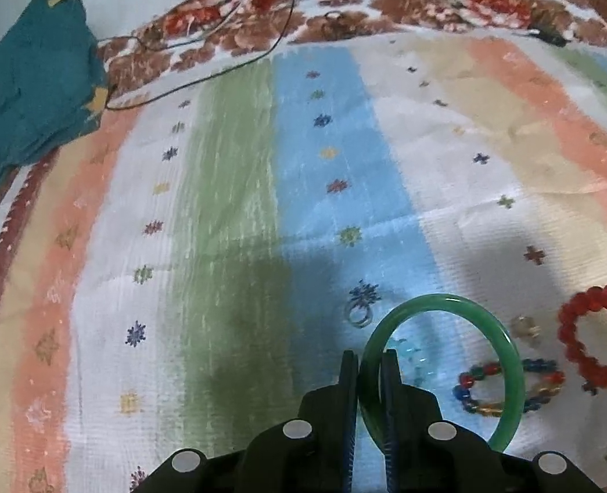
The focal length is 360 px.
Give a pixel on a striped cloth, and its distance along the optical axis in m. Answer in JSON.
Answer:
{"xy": [246, 183], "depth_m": 0.357}

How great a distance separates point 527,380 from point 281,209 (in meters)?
0.249

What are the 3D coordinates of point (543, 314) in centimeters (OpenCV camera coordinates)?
(17.6, 4.9, 21.8)

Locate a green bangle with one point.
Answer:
[502,328]

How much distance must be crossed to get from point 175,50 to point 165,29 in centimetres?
13.8

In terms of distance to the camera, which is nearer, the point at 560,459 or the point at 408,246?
the point at 560,459

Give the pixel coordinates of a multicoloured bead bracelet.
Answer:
[478, 387]

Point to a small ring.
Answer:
(361, 312)

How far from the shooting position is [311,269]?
284mm

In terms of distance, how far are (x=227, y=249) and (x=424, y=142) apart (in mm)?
224

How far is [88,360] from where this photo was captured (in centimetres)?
26.4

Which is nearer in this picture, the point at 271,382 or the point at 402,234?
the point at 271,382

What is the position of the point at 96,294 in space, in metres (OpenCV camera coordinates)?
(-0.205, 0.041, 0.305)

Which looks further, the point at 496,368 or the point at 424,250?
the point at 424,250

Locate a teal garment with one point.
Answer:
[37,85]

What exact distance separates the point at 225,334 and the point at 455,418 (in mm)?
175

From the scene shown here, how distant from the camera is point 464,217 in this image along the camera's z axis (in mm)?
282

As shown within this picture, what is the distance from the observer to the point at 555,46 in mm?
492

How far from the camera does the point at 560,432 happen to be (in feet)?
0.546

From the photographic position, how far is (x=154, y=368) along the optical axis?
250mm

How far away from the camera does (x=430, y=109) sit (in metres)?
0.385

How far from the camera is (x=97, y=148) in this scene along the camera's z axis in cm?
48.0
